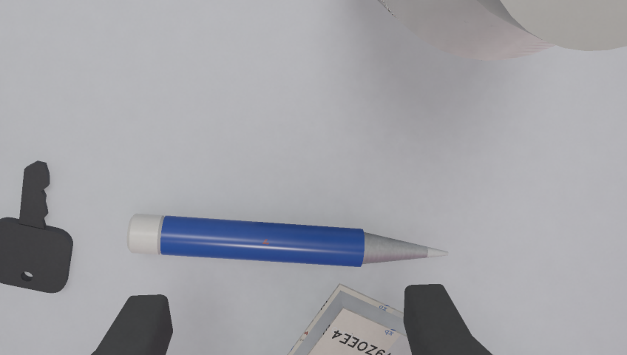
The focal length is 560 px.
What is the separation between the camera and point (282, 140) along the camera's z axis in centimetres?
17.6

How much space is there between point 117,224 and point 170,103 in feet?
0.156

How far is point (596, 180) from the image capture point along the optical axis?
188mm

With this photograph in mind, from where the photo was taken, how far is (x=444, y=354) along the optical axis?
4.50 inches

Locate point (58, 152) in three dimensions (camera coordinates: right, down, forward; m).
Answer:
(-0.080, -0.008, 0.174)

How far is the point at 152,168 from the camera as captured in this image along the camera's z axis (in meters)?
0.178

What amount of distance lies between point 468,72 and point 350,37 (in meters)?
0.038

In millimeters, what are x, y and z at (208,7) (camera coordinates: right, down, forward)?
(-30, -48, 157)

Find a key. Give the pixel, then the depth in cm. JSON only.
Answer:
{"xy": [34, 239], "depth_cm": 18.4}

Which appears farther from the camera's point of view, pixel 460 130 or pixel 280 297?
pixel 280 297

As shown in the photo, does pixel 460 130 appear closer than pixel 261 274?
Yes

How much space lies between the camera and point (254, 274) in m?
0.198

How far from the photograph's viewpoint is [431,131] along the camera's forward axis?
0.177 m

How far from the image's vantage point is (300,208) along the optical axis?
0.187m

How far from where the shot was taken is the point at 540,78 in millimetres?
171

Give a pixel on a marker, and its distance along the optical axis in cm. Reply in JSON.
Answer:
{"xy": [266, 242], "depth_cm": 17.8}

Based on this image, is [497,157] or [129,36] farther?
[497,157]

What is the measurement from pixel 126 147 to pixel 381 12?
0.088 metres
